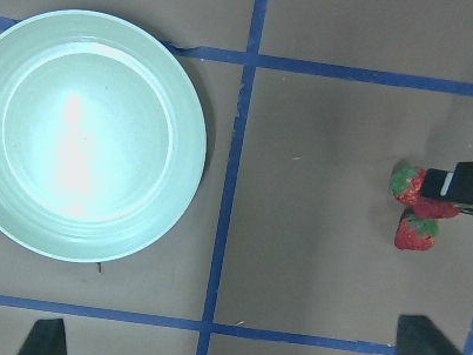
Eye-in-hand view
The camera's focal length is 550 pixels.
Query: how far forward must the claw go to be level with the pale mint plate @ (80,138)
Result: Roughly 12 inches.
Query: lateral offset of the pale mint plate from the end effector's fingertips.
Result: 4 inches left.
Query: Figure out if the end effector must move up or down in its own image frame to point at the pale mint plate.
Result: Up.
